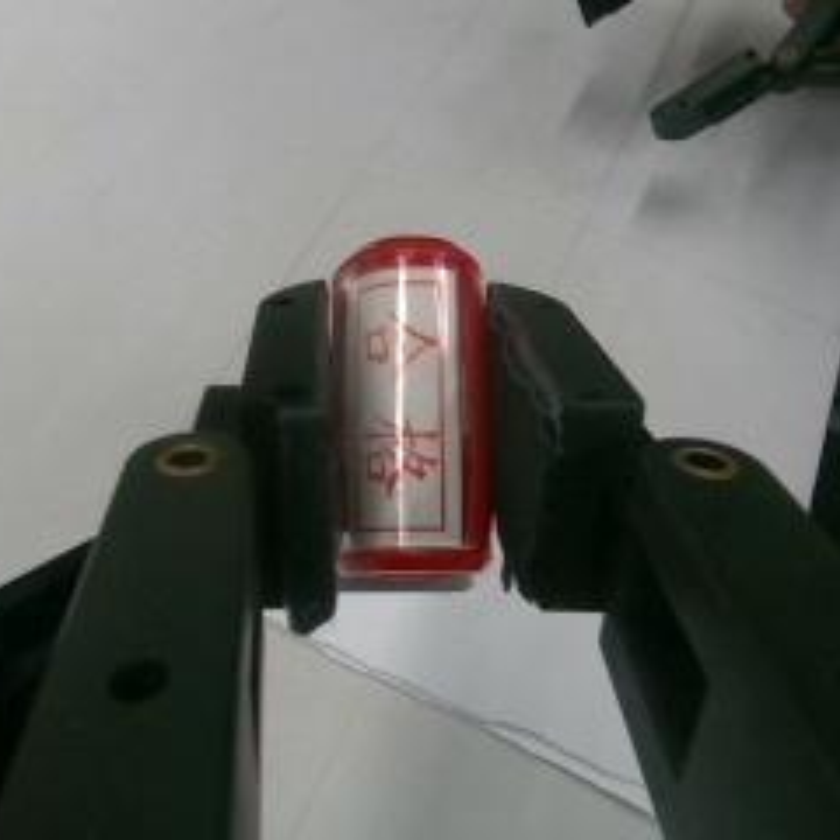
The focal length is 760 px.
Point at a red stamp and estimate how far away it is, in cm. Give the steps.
Position in the image: (411, 418)
Edges: (405, 236), (414, 582)
Size in pixels = √((414 - 405)² + (582 - 236)²) = 346 px
Actual size ≈ 4.8 cm
Depth = focal length · actual size / size in pixels = 760 · 4.8 / 346 = 10.5 cm
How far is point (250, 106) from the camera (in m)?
0.333
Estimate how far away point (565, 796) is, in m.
0.209
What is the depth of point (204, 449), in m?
0.081
